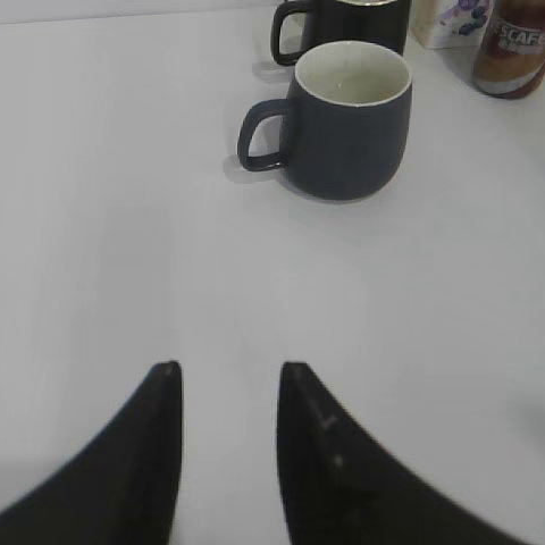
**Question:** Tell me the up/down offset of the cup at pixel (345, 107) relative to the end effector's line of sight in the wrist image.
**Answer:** 1.4 in up.

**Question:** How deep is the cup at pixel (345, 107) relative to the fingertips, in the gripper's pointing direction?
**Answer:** Approx. 10.4 in.

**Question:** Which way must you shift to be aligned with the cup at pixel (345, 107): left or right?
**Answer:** Right!

